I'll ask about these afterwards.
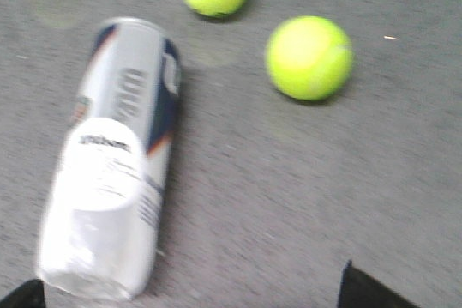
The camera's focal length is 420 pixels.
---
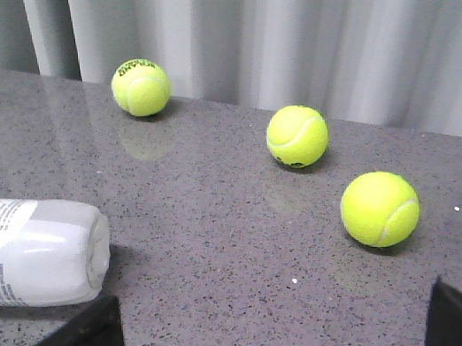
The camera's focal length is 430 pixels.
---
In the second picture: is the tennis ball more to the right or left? right
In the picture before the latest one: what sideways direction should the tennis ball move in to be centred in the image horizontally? left
